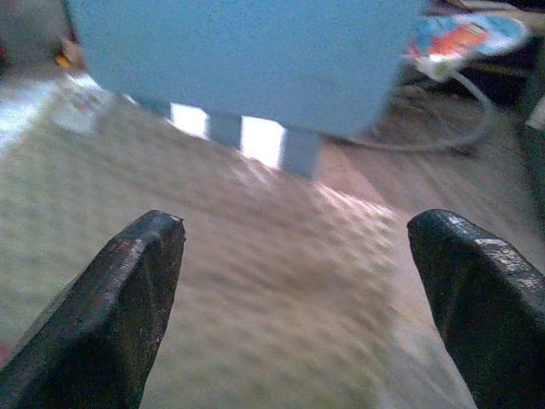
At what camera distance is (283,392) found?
23.2cm

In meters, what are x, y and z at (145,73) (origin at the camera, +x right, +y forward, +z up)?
(-0.146, 0.395, 0.147)

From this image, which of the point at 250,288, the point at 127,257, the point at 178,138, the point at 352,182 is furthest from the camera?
the point at 352,182

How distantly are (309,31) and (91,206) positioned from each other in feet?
0.872

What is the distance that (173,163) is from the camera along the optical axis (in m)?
0.372

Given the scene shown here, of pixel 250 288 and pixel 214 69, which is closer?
pixel 250 288

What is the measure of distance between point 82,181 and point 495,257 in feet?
1.200

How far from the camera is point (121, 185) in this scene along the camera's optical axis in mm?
349

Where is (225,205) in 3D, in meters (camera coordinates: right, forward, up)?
(-0.047, 0.341, -0.003)

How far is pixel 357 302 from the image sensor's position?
0.281m

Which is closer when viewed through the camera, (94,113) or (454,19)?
(94,113)

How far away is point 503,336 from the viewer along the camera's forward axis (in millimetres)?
66

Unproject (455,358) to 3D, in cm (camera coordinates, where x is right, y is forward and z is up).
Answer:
(4.3, 8.2, -3.7)

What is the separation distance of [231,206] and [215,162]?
6.6 cm

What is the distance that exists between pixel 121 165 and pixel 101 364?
0.337 meters

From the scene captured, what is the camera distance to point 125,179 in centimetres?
35.4

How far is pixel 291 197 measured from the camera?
0.358 m

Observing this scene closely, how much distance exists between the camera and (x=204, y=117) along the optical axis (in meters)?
0.409

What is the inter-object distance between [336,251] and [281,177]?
110mm

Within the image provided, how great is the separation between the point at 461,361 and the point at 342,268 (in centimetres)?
22.2

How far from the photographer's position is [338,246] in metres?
0.317

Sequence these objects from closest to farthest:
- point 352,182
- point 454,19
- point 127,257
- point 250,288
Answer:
point 127,257 → point 250,288 → point 352,182 → point 454,19

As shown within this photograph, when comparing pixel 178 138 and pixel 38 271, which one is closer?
pixel 38 271
